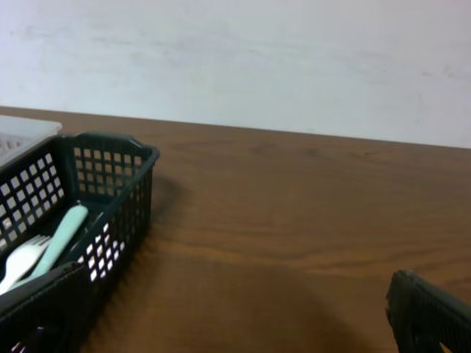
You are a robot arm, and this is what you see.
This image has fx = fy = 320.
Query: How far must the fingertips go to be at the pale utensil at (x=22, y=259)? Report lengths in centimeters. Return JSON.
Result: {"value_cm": 28.3}
